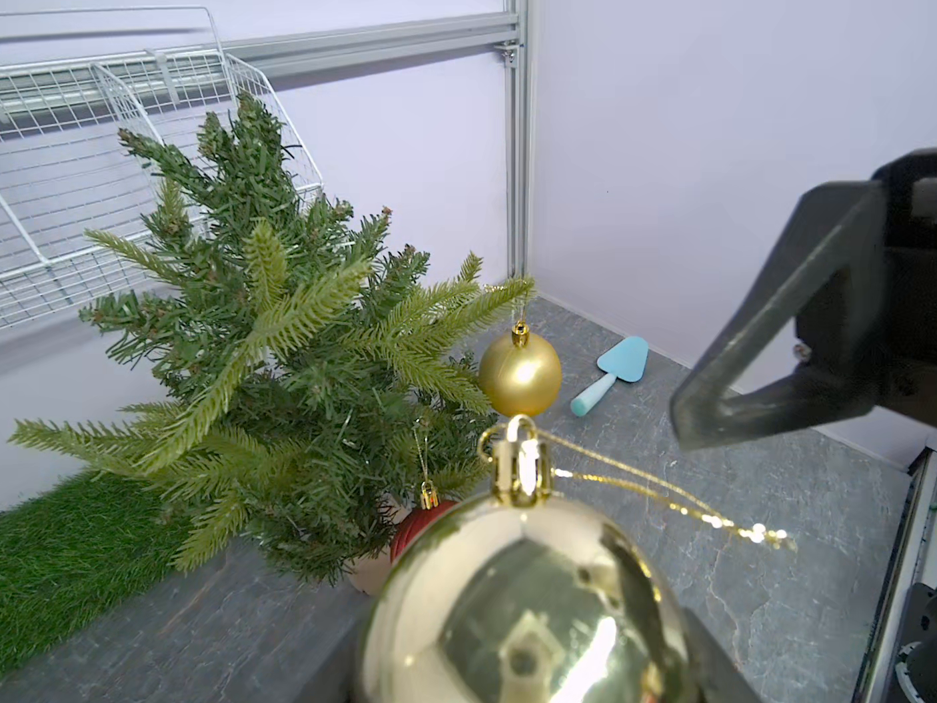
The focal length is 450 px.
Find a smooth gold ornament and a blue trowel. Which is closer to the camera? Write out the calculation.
Smooth gold ornament: pixel (519, 375), depth ≈ 29.2 cm
Blue trowel: pixel (622, 361), depth ≈ 71.5 cm
Comparison: 29.2 < 71.5
Closer: smooth gold ornament
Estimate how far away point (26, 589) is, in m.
0.408
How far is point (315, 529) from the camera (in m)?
0.281
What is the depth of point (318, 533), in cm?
28.4
